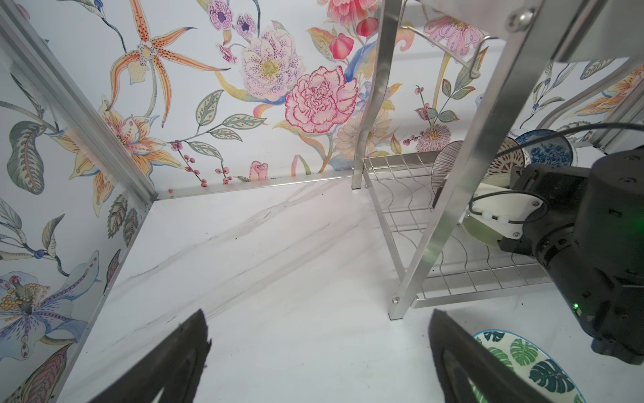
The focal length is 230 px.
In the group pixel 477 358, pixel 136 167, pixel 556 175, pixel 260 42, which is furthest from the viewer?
pixel 136 167

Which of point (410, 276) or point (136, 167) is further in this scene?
point (136, 167)

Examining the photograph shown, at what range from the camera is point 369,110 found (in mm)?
349

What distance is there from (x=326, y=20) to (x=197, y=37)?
0.220 meters

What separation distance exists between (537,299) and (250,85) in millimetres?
599

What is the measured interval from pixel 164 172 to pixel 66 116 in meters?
0.182

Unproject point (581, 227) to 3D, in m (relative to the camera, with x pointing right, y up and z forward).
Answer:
(0.195, -0.022, 0.167)

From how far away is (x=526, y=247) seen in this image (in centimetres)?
25.4

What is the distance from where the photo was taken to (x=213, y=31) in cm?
37.7

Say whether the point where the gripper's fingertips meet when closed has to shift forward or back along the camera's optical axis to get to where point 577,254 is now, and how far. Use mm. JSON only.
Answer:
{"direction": "forward", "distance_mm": 88}

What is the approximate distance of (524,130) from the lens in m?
0.607

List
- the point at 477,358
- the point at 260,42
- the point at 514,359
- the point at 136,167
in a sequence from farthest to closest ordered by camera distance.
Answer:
the point at 136,167, the point at 260,42, the point at 514,359, the point at 477,358

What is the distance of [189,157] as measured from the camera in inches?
20.63

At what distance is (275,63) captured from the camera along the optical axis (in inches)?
16.64

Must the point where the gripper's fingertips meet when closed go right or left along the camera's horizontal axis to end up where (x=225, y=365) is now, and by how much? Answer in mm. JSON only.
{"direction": "left", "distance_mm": 129}

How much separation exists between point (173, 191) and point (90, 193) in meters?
0.157

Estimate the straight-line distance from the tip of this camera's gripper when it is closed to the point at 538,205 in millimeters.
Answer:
264

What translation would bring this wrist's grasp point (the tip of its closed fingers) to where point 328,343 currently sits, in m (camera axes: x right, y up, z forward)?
(0.015, -0.148, 0.232)

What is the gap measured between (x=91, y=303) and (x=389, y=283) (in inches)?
21.32

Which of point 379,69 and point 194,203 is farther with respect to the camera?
point 194,203

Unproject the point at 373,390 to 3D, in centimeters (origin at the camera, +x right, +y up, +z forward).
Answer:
(7.1, -23.3, 29.1)

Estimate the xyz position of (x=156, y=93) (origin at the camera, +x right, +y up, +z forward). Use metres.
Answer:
(-0.306, 0.181, 0.425)

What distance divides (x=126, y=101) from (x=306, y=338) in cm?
50.9

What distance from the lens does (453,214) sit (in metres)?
0.184

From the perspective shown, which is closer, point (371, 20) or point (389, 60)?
point (389, 60)

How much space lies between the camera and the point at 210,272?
40.7 centimetres

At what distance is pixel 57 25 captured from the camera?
0.343 meters
